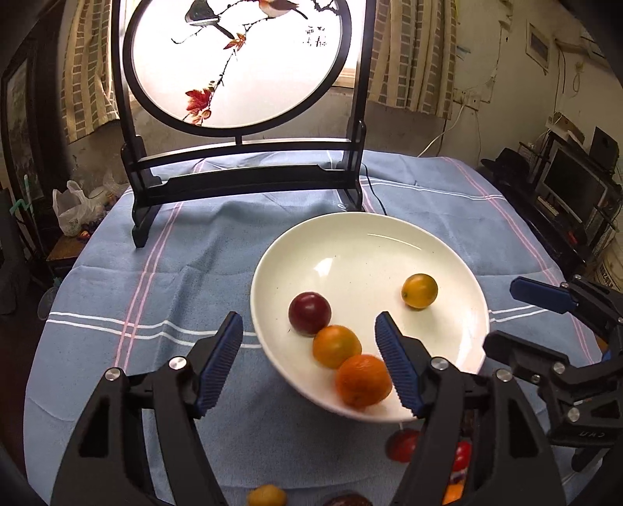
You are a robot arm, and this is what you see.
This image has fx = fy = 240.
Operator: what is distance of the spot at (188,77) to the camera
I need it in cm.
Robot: 21.2 centimetres
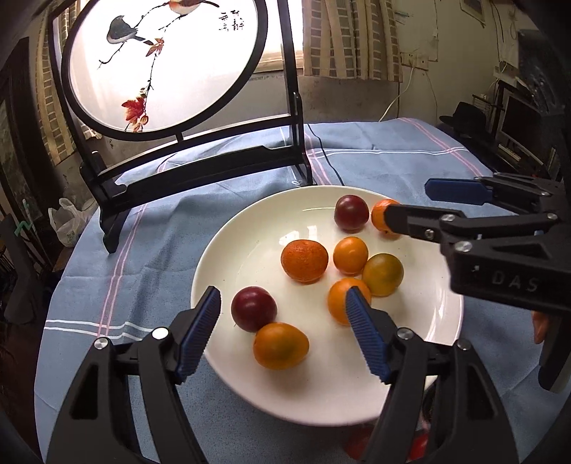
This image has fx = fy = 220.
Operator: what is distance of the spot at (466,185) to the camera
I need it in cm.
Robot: 11.6 centimetres
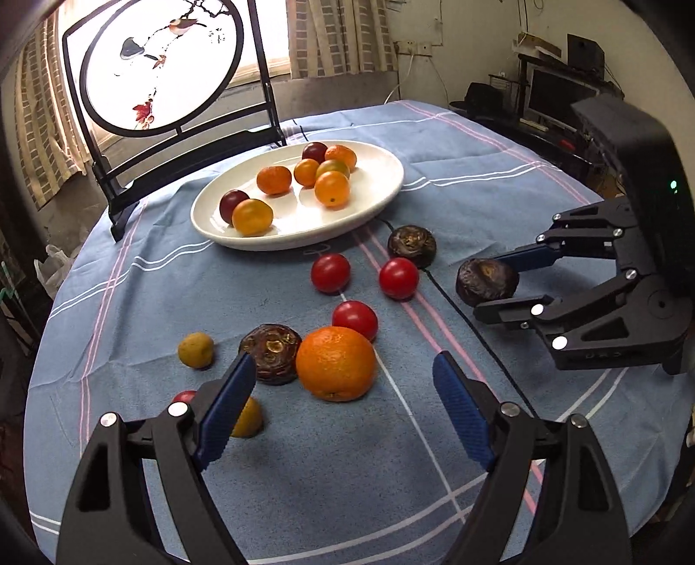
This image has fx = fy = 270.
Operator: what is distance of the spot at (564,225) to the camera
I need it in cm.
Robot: 14.5 centimetres
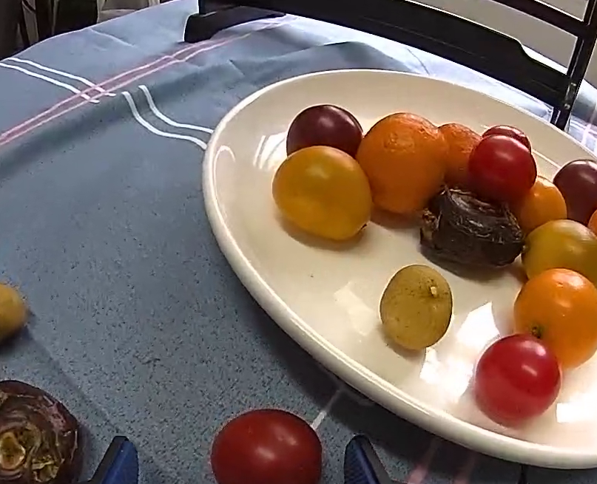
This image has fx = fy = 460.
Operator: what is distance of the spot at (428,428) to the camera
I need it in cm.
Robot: 10.8 centimetres
